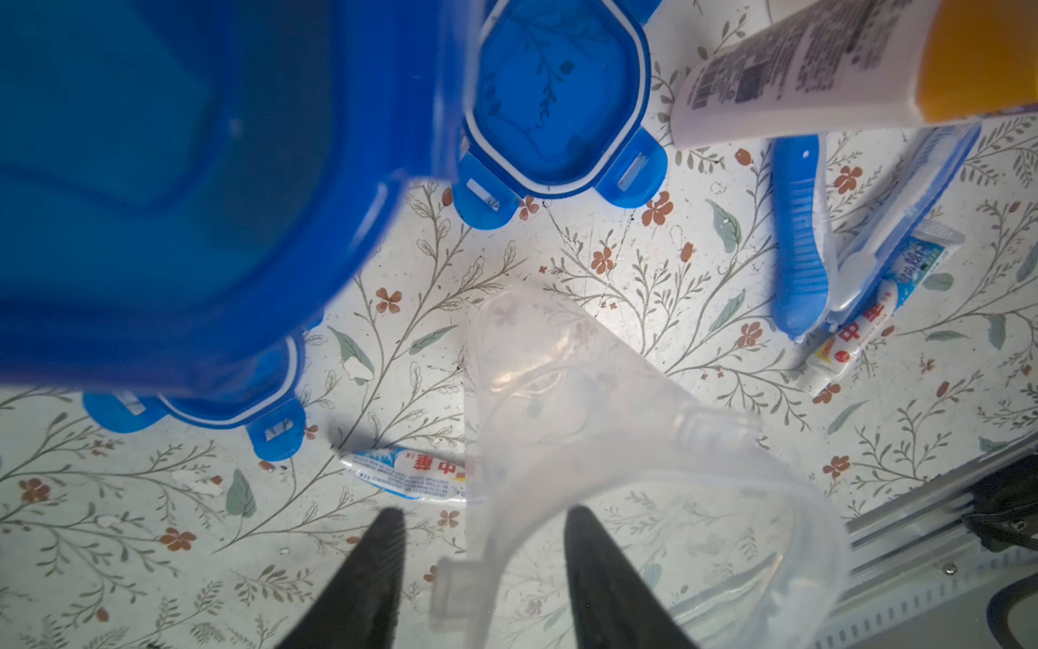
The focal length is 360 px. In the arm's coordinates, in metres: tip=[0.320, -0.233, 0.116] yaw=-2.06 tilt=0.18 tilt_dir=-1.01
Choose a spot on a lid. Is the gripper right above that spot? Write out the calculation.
Lid: pixel (553, 120)
Going straight down, the gripper lands at: (493, 519)
Offset right in the image ≈ 0.036 m
Offset up in the image ≈ 0.107 m
Image right, in the arm's axes = (cos(yaw), sin(yaw)) = (cos(-2.06), sin(-2.06)) = (-0.470, -0.883)
Image up, in the arm's axes = (-sin(yaw), cos(yaw)) = (0.883, -0.470)
Move = offset right × image right + offset up × image up = 0.036 × (-0.470, -0.883) + 0.107 × (0.883, -0.470) = (0.078, -0.082) m
New position = tip + move = (0.320, -0.233) + (0.078, -0.082) = (0.398, -0.315) m
Length of the move = √(0.078² + (-0.082)²) = 0.113 m
Lined up (within 0.02 m)? 0.113 ≥ 0.02, so no
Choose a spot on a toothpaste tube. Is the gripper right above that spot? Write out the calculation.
Toothpaste tube: pixel (416, 476)
Going straight down, the gripper lands at: (493, 519)
Offset right in the image ≈ -0.038 m
Offset up in the image ≈ -0.072 m (as if seen from straight overhead; perspective puts the point's pixel above the landing spot)
Image right, in the arm's axes = (cos(yaw), sin(yaw)) = (cos(-2.06), sin(-2.06)) = (-0.470, -0.883)
Image up, in the arm's axes = (-sin(yaw), cos(yaw)) = (0.883, -0.470)
Move = offset right × image right + offset up × image up = -0.038 × (-0.470, -0.883) + (-0.072) × (0.883, -0.470) = (-0.046, 0.067) m
New position = tip + move = (0.320, -0.233) + (-0.046, 0.067) = (0.274, -0.166) m
Length of the move = √((-0.046)² + 0.067²) = 0.081 m
Lined up (within 0.02 m)? 0.081 ≥ 0.02, so no
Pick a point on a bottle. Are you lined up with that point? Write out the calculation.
Bottle: pixel (859, 64)
Going straight down, the gripper lands at: (493, 519)
Offset right in the image ≈ 0.091 m
Offset up in the image ≈ 0.105 m
Image right, in the arm's axes = (cos(yaw), sin(yaw)) = (cos(-2.06), sin(-2.06)) = (-0.470, -0.883)
Image up, in the arm's axes = (-sin(yaw), cos(yaw)) = (0.883, -0.470)
Move = offset right × image right + offset up × image up = 0.091 × (-0.470, -0.883) + 0.105 × (0.883, -0.470) = (0.050, -0.130) m
New position = tip + move = (0.320, -0.233) + (0.050, -0.130) = (0.370, -0.363) m
Length of the move = √(0.050² + (-0.130)²) = 0.139 m
Lined up (within 0.02 m)? 0.139 ≥ 0.02, so no
